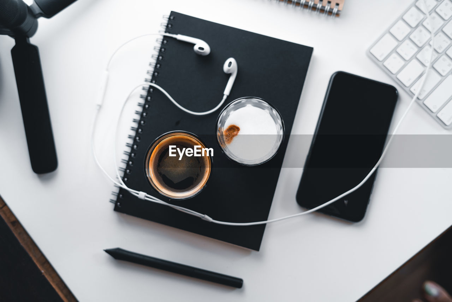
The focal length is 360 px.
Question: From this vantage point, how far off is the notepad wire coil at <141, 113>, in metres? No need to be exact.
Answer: Approximately 0.37 metres

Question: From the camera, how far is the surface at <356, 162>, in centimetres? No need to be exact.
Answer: Approximately 37 centimetres

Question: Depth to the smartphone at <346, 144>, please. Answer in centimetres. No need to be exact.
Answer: Approximately 37 centimetres

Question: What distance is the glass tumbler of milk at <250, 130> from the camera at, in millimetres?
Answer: Approximately 331 millimetres

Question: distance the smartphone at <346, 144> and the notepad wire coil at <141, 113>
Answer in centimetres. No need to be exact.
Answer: Approximately 21 centimetres

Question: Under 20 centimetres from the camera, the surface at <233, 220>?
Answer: No

